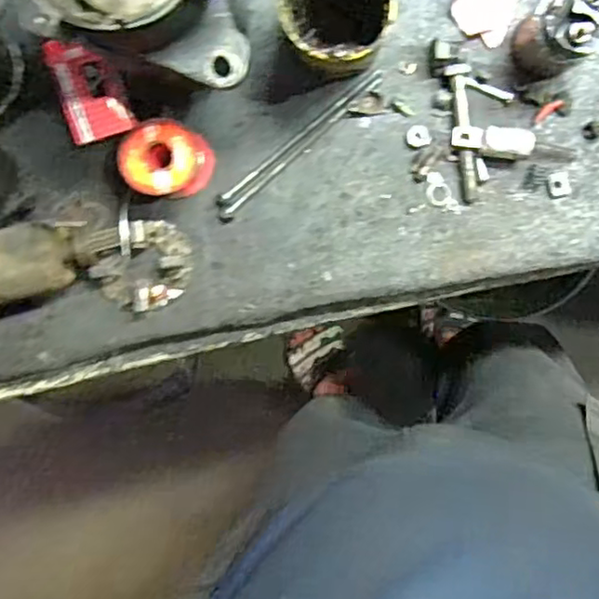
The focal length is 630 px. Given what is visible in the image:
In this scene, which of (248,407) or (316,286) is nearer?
(316,286)

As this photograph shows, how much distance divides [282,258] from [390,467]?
18.3 centimetres

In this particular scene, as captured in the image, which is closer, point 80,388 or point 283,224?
point 283,224

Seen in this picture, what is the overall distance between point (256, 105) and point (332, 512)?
312 mm

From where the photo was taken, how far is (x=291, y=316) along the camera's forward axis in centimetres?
52.0

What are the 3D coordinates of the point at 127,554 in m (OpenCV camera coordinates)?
(-0.310, 0.467, 1.388)

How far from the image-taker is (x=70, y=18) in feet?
1.050

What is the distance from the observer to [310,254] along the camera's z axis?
51.4 centimetres

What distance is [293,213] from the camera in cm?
51.1

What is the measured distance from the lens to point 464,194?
0.495 meters

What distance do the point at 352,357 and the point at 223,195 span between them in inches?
30.20

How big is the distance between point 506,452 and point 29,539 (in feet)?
3.501

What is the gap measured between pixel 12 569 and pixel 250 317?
1030 mm

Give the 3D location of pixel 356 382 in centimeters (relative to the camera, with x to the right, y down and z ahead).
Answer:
(11.3, 14.9, 122.8)

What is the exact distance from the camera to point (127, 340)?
1.717 ft

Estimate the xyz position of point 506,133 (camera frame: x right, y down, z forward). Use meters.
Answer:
(0.163, -0.130, 0.465)

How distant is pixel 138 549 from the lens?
139.3cm

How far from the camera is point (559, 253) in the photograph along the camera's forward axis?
1.615ft

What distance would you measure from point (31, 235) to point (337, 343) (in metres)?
0.807

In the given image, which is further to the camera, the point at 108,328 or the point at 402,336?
the point at 402,336

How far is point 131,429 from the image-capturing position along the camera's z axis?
1.324 meters
